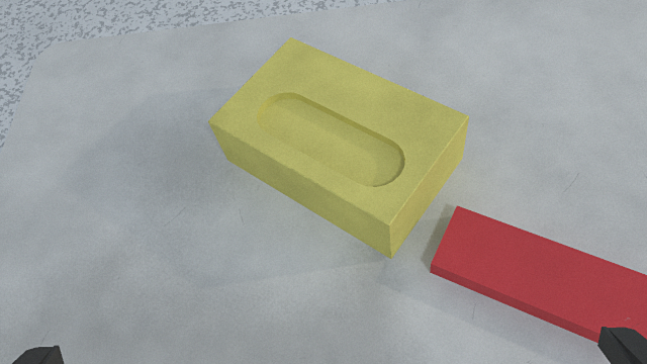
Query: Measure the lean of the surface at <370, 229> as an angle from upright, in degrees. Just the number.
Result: 0
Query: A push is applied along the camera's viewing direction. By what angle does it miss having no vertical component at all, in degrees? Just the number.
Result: 57
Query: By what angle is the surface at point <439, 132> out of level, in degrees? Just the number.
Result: 0
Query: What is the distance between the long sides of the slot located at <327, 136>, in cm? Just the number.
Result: 2.8
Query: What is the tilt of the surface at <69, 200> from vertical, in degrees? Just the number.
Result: 90
